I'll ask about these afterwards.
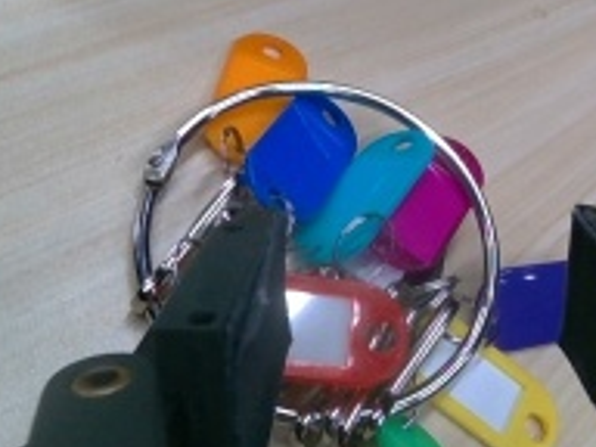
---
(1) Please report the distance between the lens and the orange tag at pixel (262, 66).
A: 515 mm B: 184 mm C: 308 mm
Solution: B: 184 mm
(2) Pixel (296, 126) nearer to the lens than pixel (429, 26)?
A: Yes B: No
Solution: A: Yes
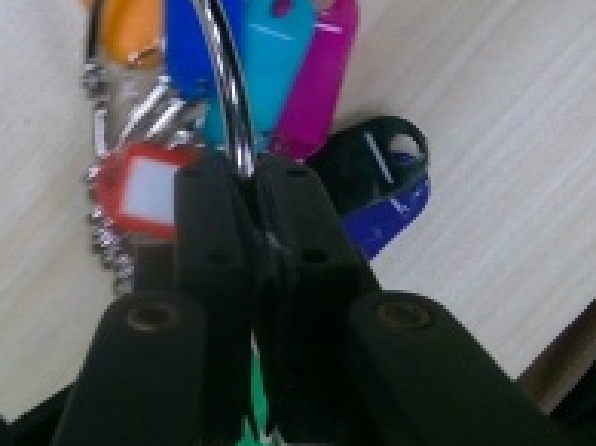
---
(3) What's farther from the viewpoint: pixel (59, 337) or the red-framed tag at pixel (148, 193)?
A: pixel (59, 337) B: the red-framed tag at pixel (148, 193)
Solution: A: pixel (59, 337)
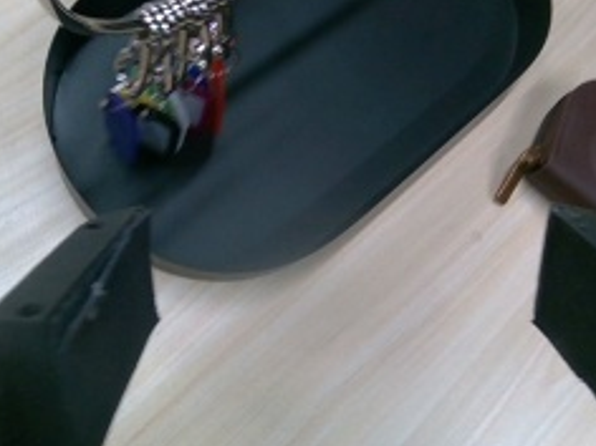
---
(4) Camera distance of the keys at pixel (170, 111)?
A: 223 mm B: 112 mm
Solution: A: 223 mm
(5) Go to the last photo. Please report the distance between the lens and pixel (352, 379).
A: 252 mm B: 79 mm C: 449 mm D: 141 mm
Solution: A: 252 mm
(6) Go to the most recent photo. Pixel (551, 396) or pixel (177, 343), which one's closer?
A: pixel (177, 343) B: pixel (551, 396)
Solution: A: pixel (177, 343)
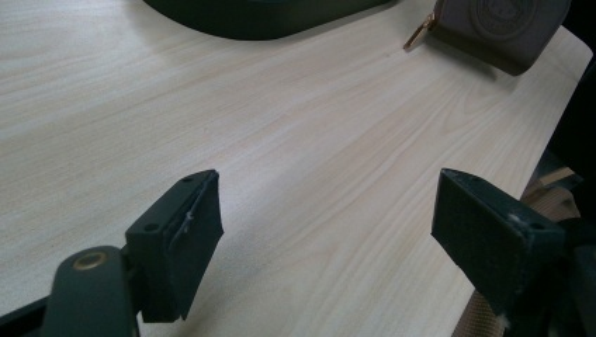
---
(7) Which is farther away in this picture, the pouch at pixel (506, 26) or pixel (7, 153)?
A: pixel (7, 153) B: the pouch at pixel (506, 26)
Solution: B: the pouch at pixel (506, 26)
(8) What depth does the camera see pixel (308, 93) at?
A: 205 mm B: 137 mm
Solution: A: 205 mm
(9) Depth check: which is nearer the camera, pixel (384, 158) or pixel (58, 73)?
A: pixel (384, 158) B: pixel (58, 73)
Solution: B: pixel (58, 73)
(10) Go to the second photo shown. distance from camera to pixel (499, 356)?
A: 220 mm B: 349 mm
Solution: A: 220 mm
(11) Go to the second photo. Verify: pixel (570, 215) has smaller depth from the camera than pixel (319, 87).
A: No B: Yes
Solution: A: No
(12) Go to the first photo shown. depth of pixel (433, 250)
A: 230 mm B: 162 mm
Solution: B: 162 mm
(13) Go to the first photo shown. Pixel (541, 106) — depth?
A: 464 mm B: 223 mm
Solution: B: 223 mm
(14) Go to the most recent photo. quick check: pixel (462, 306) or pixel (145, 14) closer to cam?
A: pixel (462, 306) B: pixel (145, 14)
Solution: A: pixel (462, 306)
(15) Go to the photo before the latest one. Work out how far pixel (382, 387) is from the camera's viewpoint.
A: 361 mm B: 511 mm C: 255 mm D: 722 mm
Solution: C: 255 mm
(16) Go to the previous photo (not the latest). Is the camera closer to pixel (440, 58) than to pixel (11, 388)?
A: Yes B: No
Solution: B: No
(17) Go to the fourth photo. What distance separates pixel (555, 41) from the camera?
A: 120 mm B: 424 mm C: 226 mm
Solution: B: 424 mm
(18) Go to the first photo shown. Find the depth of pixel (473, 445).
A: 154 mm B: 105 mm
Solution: A: 154 mm
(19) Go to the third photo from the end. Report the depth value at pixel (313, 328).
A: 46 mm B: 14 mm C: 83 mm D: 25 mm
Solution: C: 83 mm
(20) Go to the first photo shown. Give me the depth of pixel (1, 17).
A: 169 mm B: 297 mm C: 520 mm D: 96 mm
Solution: A: 169 mm
